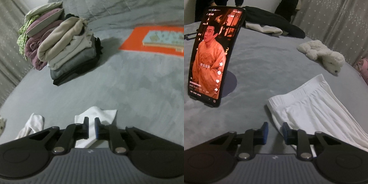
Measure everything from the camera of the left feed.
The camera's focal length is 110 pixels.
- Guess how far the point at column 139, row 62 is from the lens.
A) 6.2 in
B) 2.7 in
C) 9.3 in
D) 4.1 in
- C)
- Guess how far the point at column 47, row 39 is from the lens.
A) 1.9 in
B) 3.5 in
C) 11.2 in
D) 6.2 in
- C)
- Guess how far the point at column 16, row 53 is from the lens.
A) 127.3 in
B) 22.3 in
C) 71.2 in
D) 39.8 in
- C)
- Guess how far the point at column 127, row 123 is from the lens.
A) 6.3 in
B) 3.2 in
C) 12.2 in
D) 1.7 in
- A)
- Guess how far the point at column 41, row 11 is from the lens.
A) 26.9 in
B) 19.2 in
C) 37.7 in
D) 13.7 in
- A)
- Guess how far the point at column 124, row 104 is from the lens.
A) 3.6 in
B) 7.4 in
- B)
